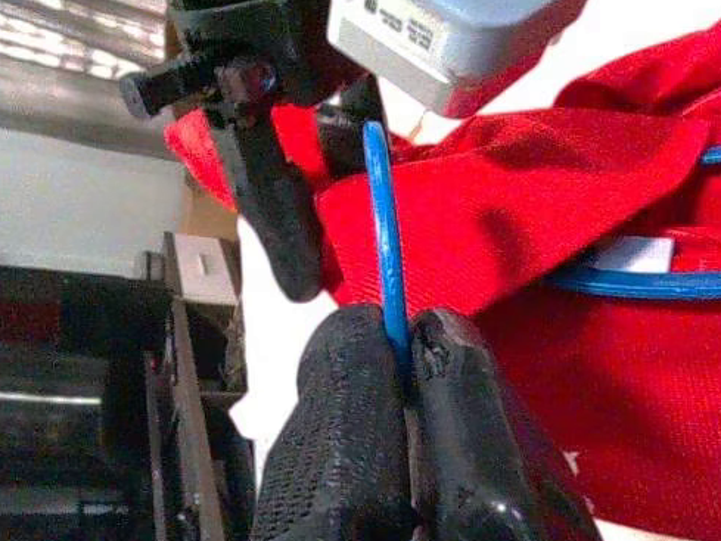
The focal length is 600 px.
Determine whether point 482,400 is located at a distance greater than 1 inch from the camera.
Yes
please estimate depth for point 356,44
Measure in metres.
About 0.123 metres from the camera.
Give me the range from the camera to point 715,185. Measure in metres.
Approximately 0.162 metres.
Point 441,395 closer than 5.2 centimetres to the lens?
No
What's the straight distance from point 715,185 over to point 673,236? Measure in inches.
approx 0.8 inches
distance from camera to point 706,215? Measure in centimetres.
About 16.1 centimetres.
